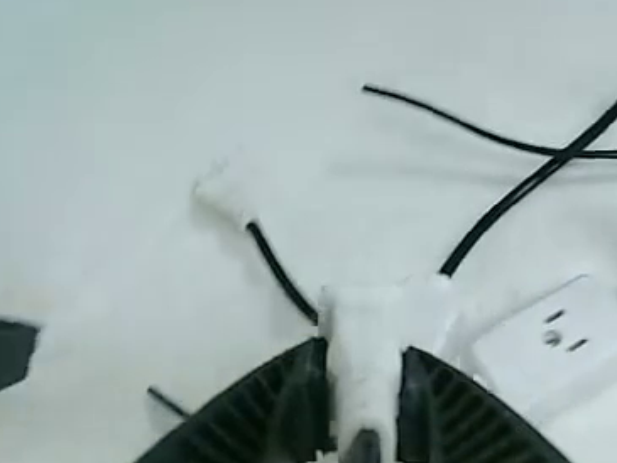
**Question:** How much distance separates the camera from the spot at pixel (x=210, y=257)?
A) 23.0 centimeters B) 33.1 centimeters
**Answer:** B) 33.1 centimeters

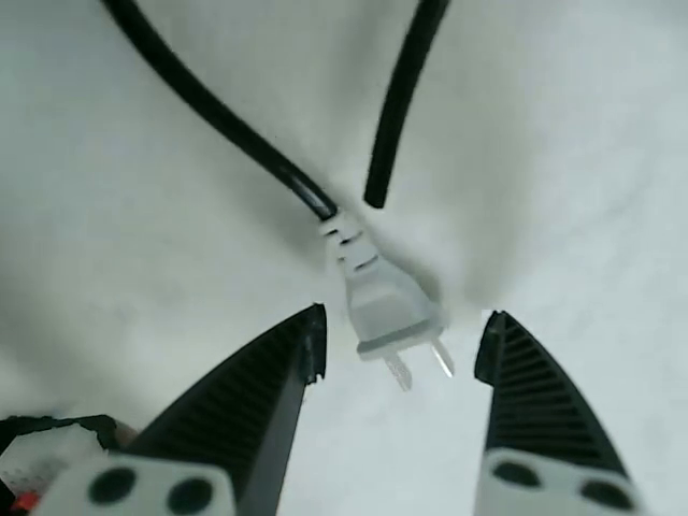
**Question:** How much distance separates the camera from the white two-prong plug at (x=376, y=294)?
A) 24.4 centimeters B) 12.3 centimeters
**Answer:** B) 12.3 centimeters

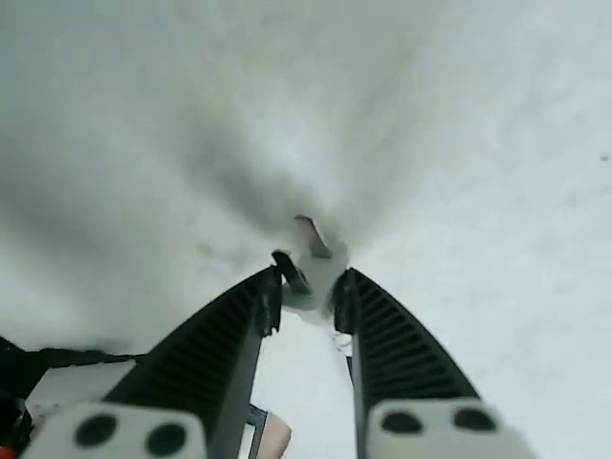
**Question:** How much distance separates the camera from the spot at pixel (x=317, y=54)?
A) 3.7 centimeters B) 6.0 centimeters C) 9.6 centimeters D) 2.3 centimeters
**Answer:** C) 9.6 centimeters

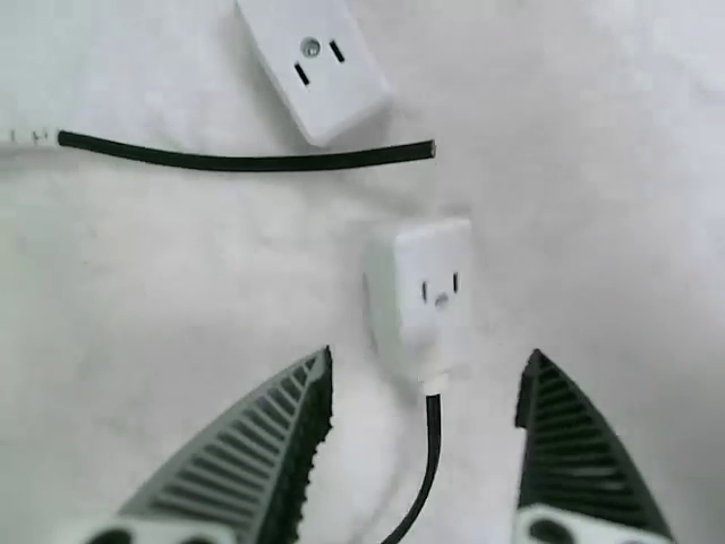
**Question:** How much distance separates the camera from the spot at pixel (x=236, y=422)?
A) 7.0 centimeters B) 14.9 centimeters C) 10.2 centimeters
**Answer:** C) 10.2 centimeters

